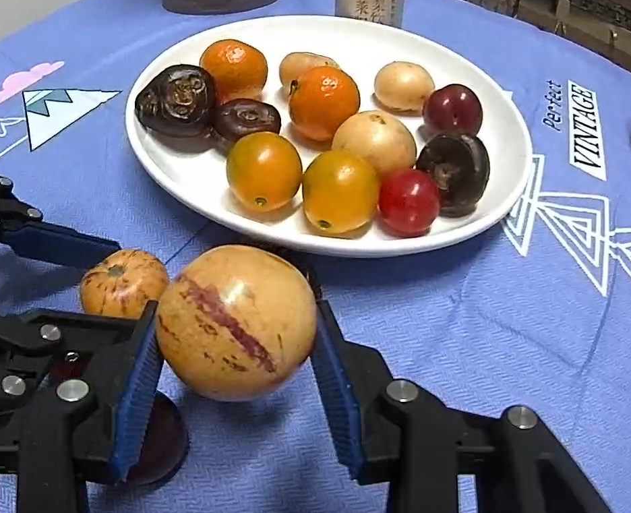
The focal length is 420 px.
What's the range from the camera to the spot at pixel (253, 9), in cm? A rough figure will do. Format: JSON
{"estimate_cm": 43}
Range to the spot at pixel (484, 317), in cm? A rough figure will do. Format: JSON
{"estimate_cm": 19}
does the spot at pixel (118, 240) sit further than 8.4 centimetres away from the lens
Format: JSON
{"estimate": true}
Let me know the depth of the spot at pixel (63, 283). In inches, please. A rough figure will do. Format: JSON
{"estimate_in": 7}
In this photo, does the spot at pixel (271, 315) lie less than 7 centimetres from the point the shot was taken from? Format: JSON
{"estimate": false}
